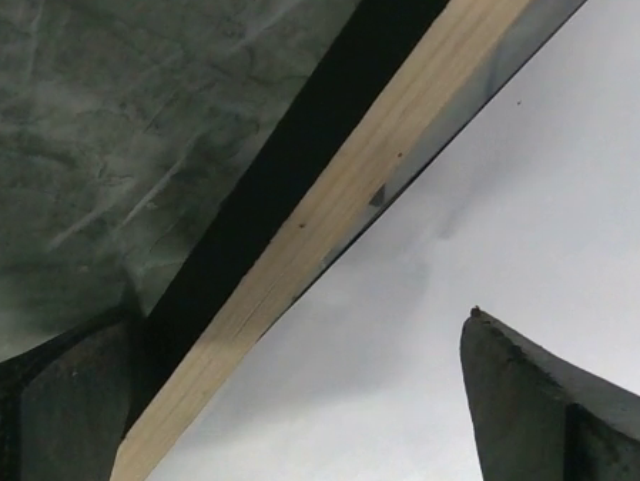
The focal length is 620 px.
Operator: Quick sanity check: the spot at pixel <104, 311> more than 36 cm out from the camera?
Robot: No
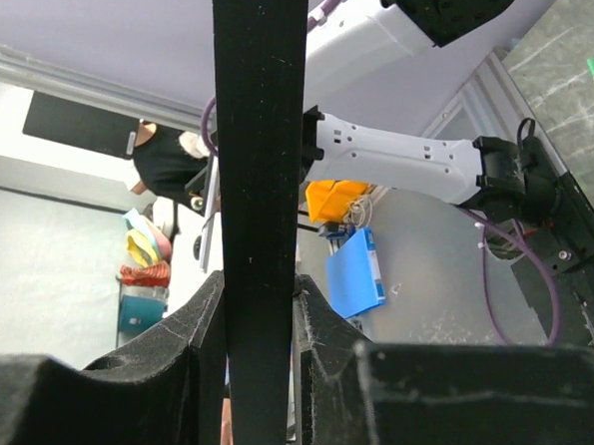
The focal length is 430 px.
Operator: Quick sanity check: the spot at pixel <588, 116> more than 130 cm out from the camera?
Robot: No
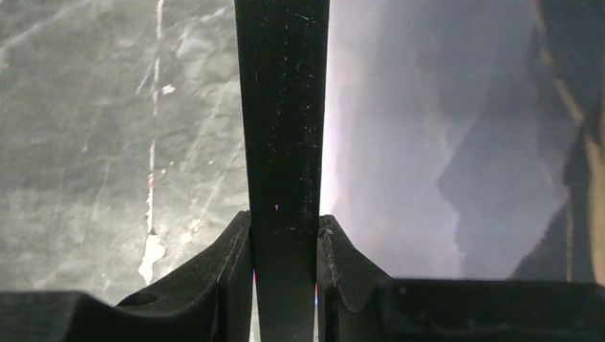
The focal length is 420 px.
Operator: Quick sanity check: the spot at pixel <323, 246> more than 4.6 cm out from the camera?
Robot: Yes
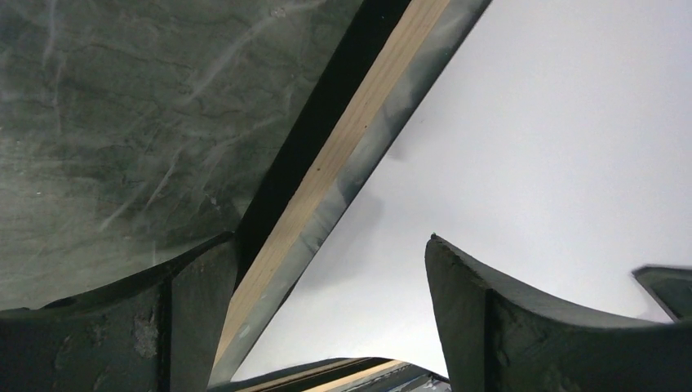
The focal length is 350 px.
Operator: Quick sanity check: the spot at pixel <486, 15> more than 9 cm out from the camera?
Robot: Yes
